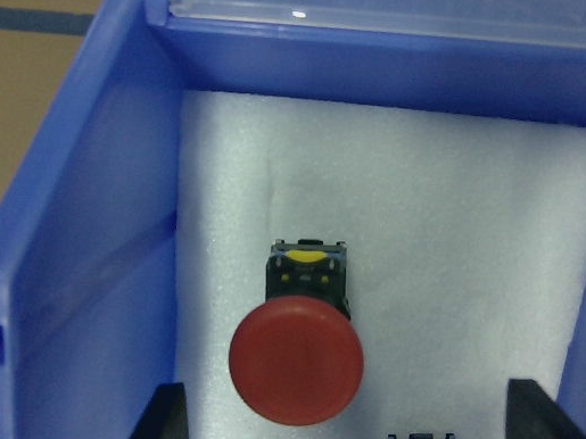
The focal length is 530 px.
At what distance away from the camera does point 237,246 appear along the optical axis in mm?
223

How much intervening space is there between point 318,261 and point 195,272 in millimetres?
65

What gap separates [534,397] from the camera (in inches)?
5.16

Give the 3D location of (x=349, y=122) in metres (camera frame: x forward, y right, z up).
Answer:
(0.208, 0.023, 0.039)

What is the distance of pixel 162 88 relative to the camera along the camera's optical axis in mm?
190

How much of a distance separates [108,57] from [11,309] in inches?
3.00

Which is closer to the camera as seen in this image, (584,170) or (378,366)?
(584,170)

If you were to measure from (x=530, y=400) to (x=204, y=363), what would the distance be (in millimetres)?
145

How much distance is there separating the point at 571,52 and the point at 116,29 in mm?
142

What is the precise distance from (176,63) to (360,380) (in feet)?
0.42

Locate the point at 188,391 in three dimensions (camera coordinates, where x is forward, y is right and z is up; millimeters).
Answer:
(239, -47, -77)

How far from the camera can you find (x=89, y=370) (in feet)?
0.54

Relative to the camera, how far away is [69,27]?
23.8 cm

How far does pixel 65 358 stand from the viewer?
5.89 inches

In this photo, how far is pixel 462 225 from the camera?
213 millimetres

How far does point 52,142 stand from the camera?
138 millimetres

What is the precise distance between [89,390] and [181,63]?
116 mm

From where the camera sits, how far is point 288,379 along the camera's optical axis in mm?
148

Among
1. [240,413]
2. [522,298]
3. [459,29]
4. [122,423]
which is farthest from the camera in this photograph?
[240,413]

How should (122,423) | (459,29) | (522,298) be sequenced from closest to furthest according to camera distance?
(459,29) → (122,423) → (522,298)

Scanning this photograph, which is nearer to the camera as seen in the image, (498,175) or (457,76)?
(457,76)

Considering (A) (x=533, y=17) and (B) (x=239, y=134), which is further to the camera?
(B) (x=239, y=134)

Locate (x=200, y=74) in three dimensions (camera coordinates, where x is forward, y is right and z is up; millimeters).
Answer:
(200, -35, 55)
